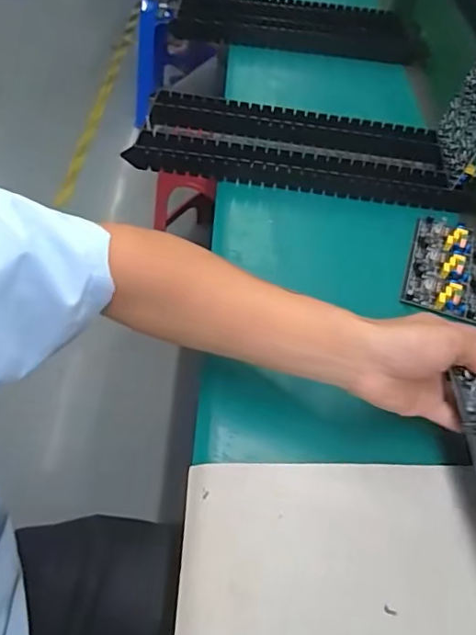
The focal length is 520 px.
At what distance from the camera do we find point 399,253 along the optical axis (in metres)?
0.61

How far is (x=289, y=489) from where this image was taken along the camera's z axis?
0.40 meters

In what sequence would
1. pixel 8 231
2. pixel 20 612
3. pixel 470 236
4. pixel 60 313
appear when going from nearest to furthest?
pixel 8 231 → pixel 60 313 → pixel 20 612 → pixel 470 236

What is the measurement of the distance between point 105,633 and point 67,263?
35.6 centimetres

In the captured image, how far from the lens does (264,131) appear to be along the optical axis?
68.1cm

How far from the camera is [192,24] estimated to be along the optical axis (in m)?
0.86

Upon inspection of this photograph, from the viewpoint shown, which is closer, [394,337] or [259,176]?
[394,337]

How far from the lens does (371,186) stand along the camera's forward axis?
0.61 metres

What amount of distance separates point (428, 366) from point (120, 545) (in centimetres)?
37.2

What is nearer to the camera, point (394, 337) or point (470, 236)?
point (394, 337)

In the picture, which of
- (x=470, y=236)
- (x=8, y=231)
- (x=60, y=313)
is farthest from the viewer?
(x=470, y=236)

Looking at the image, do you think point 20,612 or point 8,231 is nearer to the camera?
point 8,231

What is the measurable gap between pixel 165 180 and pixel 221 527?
0.97 meters

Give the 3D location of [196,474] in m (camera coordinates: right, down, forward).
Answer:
(-0.029, 0.119, 0.409)

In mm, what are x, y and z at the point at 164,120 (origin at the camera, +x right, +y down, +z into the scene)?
(-93, -260, 698)

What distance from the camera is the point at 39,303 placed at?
0.37m

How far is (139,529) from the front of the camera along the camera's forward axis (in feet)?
1.87

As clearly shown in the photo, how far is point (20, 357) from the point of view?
1.318 ft

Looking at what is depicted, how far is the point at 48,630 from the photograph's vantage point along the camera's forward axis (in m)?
0.51

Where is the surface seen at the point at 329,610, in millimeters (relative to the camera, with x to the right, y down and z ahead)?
(63, 196, 353)

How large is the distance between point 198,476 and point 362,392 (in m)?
0.14

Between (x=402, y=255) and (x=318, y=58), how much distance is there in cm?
44.3

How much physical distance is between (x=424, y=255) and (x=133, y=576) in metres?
0.44
